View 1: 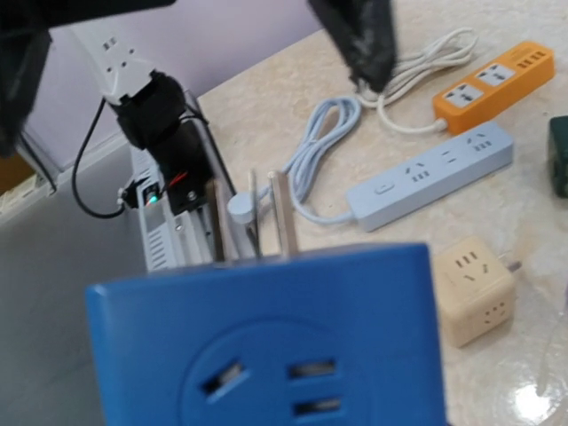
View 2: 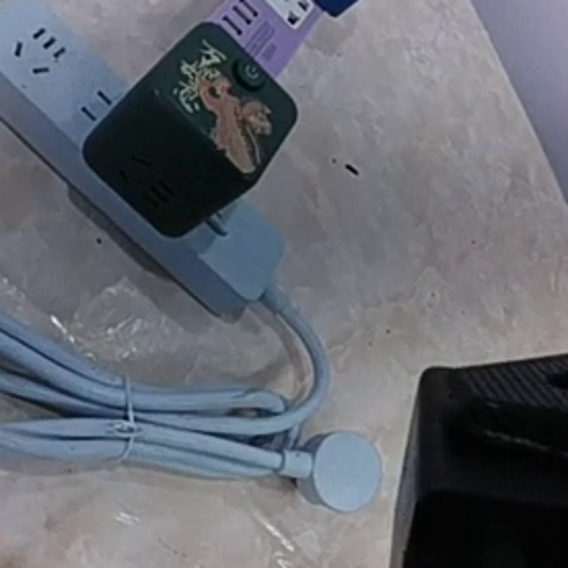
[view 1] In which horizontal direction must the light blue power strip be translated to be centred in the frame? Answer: Left
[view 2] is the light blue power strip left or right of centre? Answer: Left
